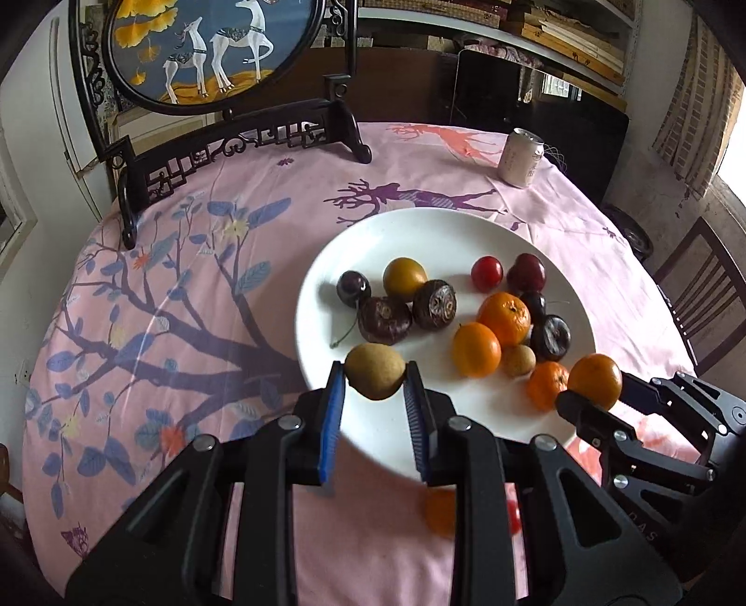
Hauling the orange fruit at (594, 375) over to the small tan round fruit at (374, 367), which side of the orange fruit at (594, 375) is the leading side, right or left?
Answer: Left.
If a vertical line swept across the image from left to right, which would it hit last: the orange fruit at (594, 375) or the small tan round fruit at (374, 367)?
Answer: The orange fruit.
